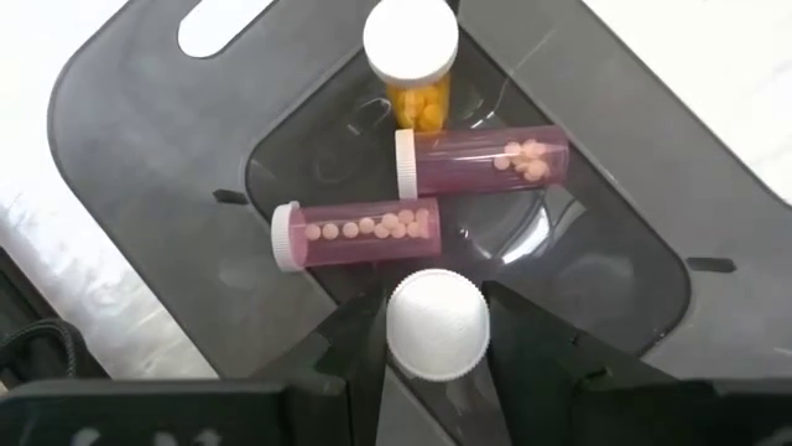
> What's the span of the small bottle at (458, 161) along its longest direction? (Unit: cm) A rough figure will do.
Somewhere around 6 cm.
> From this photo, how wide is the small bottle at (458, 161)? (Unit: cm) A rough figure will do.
2 cm or so.
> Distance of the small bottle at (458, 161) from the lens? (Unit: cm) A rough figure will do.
15 cm or so.
